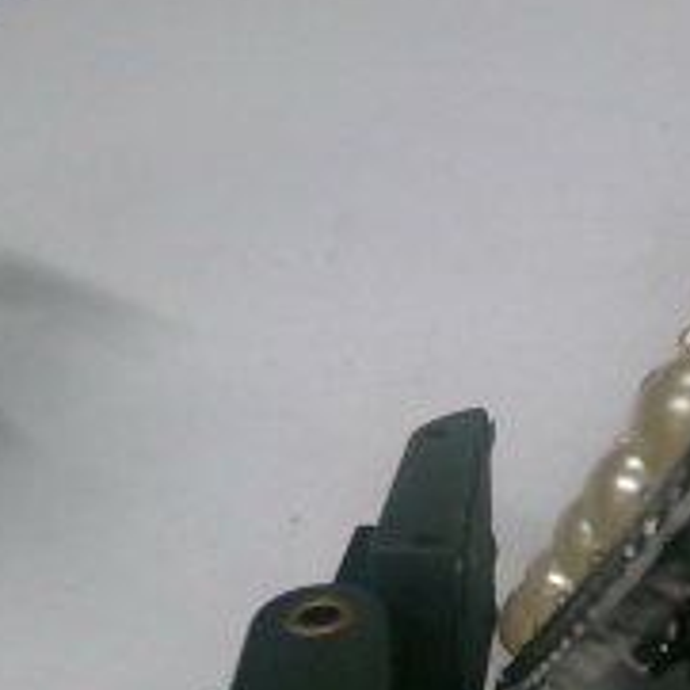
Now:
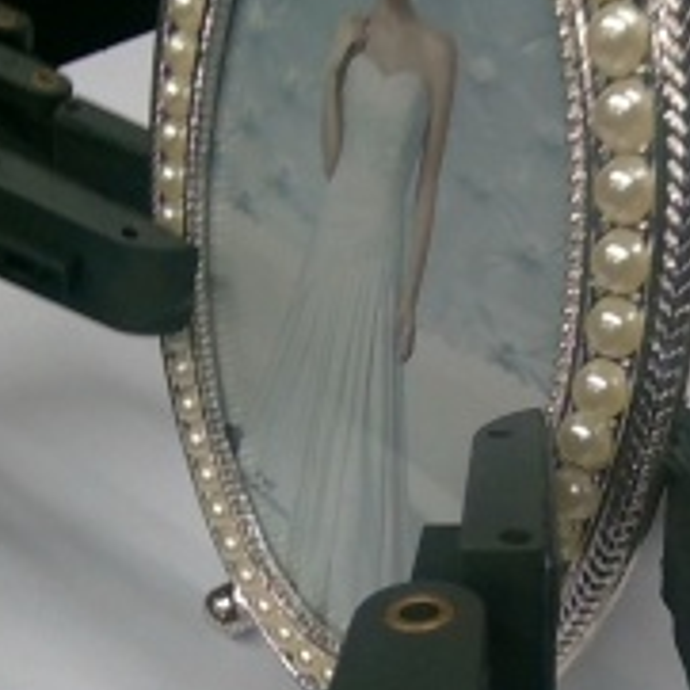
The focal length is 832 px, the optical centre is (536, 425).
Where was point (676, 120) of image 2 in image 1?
out of view
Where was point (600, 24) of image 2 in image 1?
out of view
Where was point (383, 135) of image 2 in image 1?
out of view
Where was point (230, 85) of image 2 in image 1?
out of view
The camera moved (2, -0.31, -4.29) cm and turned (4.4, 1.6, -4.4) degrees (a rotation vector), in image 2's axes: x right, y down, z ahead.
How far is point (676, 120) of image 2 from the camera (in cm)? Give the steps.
Same point in image 1: out of view, so can't triangulate
Depth by eye ≈ 8.2 cm
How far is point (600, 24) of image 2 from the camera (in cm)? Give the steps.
Same point in image 1: out of view, so can't triangulate
Depth by eye ≈ 8.2 cm
